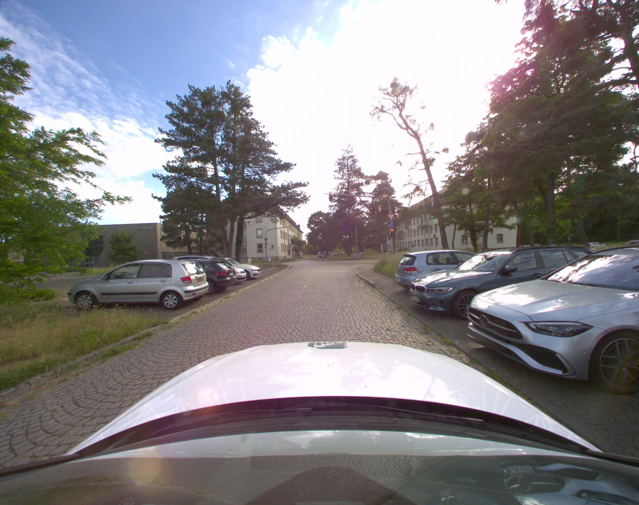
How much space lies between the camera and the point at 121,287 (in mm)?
7112

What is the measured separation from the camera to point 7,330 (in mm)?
5313

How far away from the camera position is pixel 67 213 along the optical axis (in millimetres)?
6420

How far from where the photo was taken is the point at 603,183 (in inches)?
287

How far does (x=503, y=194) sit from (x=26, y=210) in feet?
48.8

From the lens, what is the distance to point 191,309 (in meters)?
7.39

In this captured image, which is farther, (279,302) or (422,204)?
(422,204)

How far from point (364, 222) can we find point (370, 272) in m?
29.1

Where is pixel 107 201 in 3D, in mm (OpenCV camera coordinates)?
(-8238, -1877, 9082)

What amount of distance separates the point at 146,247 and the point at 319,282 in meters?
60.5

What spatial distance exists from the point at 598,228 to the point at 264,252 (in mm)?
103300

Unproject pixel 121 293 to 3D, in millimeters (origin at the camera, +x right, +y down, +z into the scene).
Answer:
(-6015, 1228, 7091)

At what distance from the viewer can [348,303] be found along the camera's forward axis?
7061mm

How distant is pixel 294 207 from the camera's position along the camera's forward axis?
2937 cm

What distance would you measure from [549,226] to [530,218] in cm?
183

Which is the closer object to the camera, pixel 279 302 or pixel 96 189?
pixel 279 302

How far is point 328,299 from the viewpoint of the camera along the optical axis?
770 centimetres

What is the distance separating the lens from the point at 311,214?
217 ft

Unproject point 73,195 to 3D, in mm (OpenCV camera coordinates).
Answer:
(-10380, -2284, 9892)

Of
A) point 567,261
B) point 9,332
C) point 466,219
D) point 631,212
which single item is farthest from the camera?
point 466,219

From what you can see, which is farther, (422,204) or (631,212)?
(422,204)

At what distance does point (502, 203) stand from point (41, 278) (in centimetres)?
1620

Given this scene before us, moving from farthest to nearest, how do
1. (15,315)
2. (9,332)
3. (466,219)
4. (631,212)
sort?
(466,219) → (631,212) → (15,315) → (9,332)
